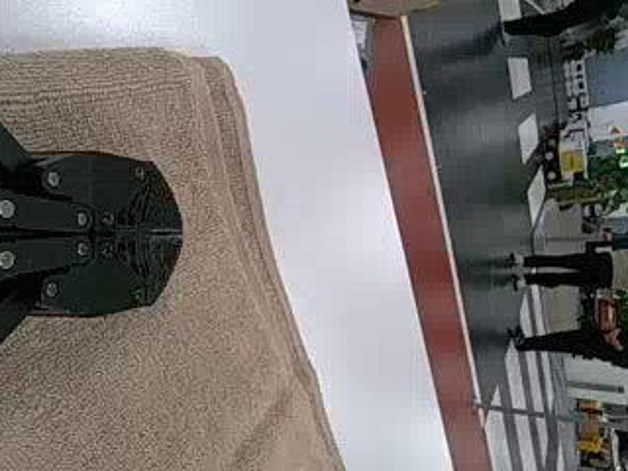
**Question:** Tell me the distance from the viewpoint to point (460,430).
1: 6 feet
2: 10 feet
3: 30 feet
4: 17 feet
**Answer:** 2: 10 feet

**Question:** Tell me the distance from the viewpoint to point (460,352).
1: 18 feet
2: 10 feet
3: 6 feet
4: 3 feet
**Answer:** 2: 10 feet

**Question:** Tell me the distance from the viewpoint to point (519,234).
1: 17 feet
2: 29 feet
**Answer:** 1: 17 feet

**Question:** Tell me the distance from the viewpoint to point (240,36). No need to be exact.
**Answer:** 1 foot.

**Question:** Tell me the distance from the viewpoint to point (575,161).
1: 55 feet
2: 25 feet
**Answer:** 2: 25 feet

